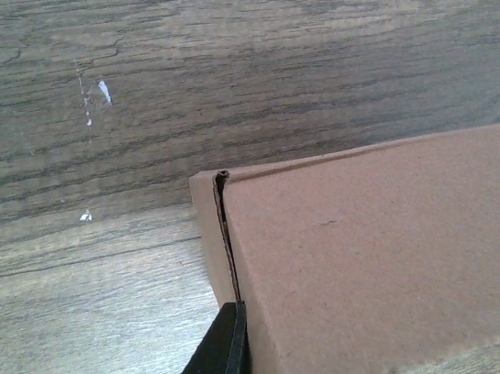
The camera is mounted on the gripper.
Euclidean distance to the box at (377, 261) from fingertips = 4.0 cm
